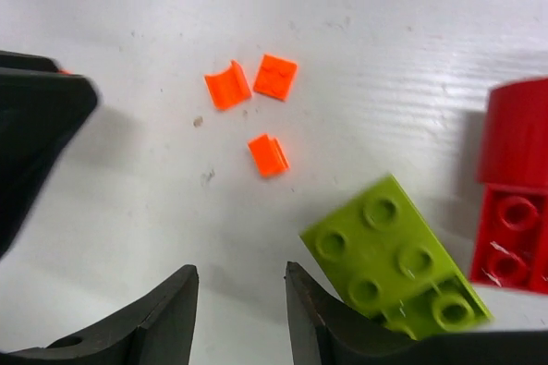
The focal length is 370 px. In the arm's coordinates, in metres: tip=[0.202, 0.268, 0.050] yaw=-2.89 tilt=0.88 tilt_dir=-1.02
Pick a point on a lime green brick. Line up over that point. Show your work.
Lime green brick: at (376, 249)
Going straight down, the gripper lands at: (263, 261)
Offset right in the picture ≈ 0.054 m
Offset up in the picture ≈ 0.014 m
Picture right, in the arm's axes = (cos(yaw), sin(yaw)) = (cos(-2.89), sin(-2.89)) = (-0.969, -0.249)
Picture up, in the arm's axes = (-sin(yaw), cos(yaw)) = (0.249, -0.969)
Move = offset right * picture right + offset up * picture up = 0.054 * (-0.969, -0.249) + 0.014 * (0.249, -0.969) = (-0.049, -0.027) m
New position = tip + move = (0.202, 0.268) + (-0.049, -0.027) = (0.153, 0.241) m
Length of the move = sqrt((-0.049)^2 + (-0.027)^2) = 0.056 m
Lined up to begin with (within 0.02 m)? 0.056 >= 0.02, so no
